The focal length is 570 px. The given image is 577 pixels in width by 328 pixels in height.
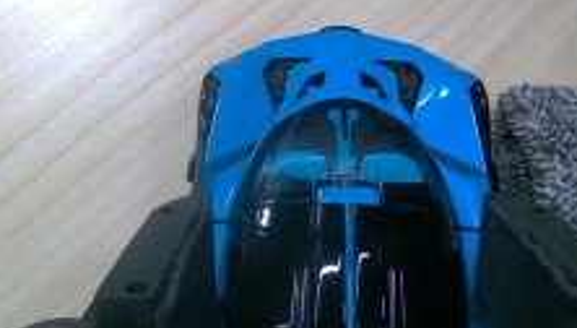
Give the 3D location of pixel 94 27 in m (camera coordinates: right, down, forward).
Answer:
(-0.060, -0.042, 0.177)

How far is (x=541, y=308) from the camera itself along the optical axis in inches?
2.86

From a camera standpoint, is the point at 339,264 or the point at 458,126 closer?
the point at 339,264

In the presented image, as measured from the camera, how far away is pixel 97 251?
137mm

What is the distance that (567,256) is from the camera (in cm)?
7.2

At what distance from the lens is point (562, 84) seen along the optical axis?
163mm

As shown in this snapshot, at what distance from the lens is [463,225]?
9.9 centimetres

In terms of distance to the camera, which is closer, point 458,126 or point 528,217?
point 528,217

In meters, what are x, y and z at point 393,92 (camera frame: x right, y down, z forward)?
(0.023, -0.016, 0.126)

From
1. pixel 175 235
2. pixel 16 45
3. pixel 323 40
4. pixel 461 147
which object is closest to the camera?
pixel 175 235

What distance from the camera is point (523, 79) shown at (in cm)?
16.4

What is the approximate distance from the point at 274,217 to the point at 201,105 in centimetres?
4.3

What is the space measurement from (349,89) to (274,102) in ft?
0.05

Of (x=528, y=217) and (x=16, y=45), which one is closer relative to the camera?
(x=528, y=217)

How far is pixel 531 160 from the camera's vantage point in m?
0.14

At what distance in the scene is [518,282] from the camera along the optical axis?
0.08m

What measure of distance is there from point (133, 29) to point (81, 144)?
4.3 centimetres

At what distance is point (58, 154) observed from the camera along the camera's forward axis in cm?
15.2

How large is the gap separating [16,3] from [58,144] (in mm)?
59

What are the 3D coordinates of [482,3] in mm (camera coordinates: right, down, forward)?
(61, -50, 181)

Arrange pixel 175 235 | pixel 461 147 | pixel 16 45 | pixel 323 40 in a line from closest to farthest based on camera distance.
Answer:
pixel 175 235 < pixel 461 147 < pixel 323 40 < pixel 16 45

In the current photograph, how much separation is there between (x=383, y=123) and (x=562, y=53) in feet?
0.28

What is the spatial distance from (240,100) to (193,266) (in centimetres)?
4.7
